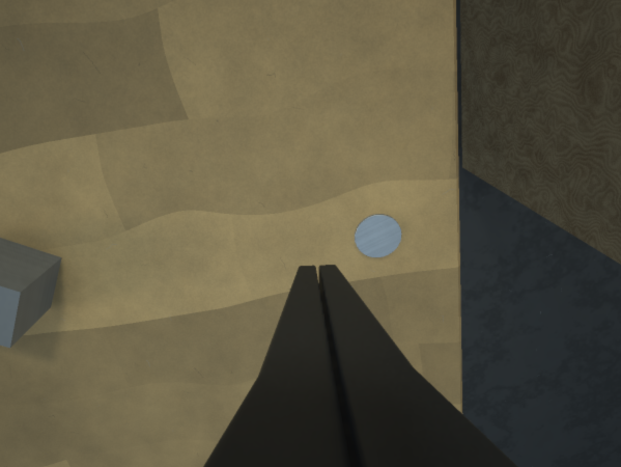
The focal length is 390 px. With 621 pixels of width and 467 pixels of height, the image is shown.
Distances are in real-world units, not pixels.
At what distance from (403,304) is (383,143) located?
93 mm

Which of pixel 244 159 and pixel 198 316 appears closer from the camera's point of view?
pixel 244 159

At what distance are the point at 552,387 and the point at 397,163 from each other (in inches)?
51.79

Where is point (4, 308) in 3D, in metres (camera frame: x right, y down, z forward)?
(-0.139, 0.034, 0.174)

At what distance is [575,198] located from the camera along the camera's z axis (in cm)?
53.3

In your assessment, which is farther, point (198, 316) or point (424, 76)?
point (198, 316)

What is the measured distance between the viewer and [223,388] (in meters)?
0.24

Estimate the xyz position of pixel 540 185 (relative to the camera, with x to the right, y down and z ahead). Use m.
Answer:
(0.359, -0.076, 0.609)

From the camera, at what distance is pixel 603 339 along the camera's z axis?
3.710 ft

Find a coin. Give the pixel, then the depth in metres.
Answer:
[377,236], 0.202 metres

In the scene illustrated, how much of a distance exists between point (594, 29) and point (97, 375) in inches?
23.52

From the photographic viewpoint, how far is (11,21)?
6.16 inches

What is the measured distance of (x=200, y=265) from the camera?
0.678 ft

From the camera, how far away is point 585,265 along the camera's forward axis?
40.45 inches

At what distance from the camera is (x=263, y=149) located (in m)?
0.18

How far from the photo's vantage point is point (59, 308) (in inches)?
8.43
